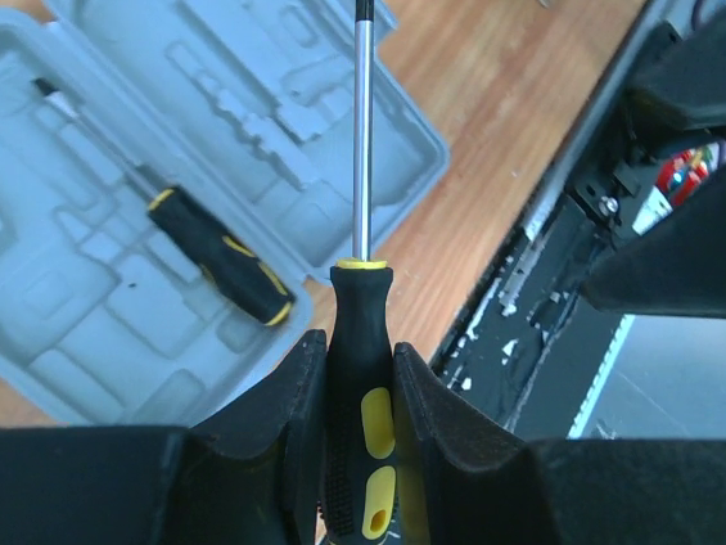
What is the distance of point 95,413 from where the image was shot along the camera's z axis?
0.23 metres

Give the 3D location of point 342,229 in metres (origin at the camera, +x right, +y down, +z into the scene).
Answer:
(-0.012, -0.025, 0.294)

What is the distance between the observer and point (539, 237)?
0.37 meters

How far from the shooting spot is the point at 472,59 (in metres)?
0.35

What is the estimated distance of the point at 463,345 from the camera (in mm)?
337

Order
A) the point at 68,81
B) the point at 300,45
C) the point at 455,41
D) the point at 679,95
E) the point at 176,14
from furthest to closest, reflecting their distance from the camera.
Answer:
1. the point at 455,41
2. the point at 300,45
3. the point at 176,14
4. the point at 68,81
5. the point at 679,95

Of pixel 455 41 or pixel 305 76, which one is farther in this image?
pixel 455 41

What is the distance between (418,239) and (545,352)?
0.427 feet

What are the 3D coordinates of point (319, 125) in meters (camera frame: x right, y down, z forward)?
(-0.025, -0.083, 0.284)

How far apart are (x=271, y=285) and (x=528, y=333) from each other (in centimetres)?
19.8

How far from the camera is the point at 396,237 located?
1.049ft

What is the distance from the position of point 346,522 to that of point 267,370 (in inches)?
5.12

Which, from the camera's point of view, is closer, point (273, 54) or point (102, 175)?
point (102, 175)

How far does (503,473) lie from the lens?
0.141 ft

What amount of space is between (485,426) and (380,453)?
0.196 ft

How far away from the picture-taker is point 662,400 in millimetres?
413

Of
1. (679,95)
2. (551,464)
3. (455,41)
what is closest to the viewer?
(551,464)

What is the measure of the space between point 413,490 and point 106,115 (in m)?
0.22

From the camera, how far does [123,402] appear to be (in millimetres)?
237

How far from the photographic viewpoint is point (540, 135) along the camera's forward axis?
376mm

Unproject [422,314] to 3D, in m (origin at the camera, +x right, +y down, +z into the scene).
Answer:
(0.038, 0.027, 0.324)

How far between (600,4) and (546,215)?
19.4 cm

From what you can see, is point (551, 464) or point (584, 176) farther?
point (584, 176)
